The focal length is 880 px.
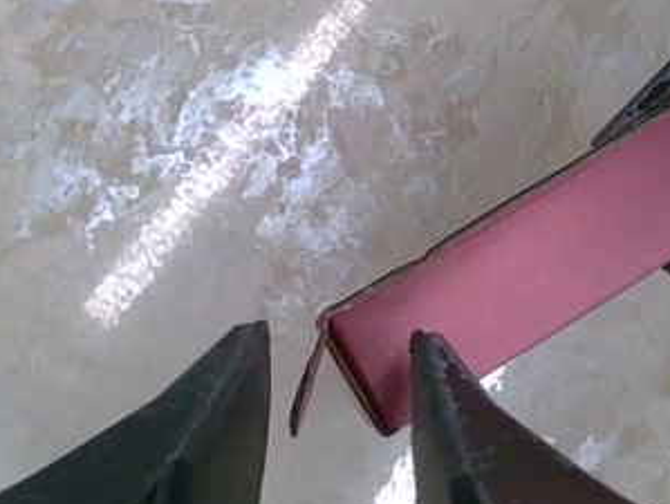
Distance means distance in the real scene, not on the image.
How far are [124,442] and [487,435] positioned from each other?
3.9 centimetres

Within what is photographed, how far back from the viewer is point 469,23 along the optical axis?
1.032 ft

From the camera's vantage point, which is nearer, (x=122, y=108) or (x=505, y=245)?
(x=505, y=245)

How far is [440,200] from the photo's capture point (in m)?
0.303

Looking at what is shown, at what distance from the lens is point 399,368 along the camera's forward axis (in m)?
0.159

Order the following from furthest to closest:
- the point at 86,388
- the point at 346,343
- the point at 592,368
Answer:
1. the point at 592,368
2. the point at 86,388
3. the point at 346,343

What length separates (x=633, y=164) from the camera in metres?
0.163

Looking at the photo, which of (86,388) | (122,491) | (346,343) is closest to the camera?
(122,491)

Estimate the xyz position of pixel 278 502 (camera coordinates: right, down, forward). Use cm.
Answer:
(-1.7, 7.9, 28.1)

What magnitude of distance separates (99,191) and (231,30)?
7.1 centimetres

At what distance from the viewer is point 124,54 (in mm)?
293

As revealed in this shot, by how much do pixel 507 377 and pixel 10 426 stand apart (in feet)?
0.522

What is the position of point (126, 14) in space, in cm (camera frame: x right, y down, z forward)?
(-7.0, -8.0, 29.5)

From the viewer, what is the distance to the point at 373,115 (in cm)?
30.4

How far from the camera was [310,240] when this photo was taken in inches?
11.58

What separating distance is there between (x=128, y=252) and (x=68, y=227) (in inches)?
0.80

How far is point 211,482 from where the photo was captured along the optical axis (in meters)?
0.095

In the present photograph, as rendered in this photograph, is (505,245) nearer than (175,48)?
Yes

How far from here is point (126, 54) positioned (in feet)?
0.961

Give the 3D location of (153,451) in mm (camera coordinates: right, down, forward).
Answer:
(-19, 20, 93)

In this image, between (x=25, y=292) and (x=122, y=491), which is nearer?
(x=122, y=491)

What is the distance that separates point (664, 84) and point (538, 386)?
15.7 centimetres
